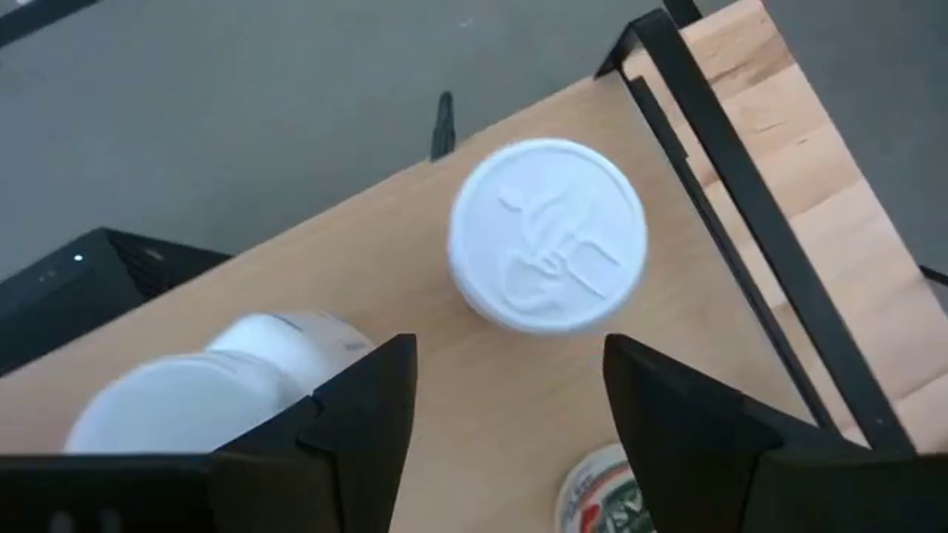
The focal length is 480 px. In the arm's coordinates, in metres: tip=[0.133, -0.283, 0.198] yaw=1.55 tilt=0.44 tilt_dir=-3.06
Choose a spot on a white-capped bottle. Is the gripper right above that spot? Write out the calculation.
White-capped bottle: pixel (548, 255)
Where the gripper would land: (508, 336)
Error right in the image ≈ 0.006 m
Error up in the image ≈ 0.020 m
Image right, in the arm's axes = (cos(yaw), sin(yaw)) = (cos(1.55), sin(1.55)) = (0.021, 1.000)
Image up, in the arm's axes = (-sin(yaw), cos(yaw)) = (-1.000, 0.021)
Move = error right * image right + error up * image up = 0.006 * (0.021, 1.000) + 0.020 * (-1.000, 0.021) = (-0.020, 0.006) m
Target = tip + move = (0.133, -0.283) + (-0.020, 0.006) = (0.113, -0.277) m
Length of the move = sqrt((-0.020)^2 + 0.006^2) = 0.021 m
Lined up (within 0.02 m)? 0.021 >= 0.02, so no
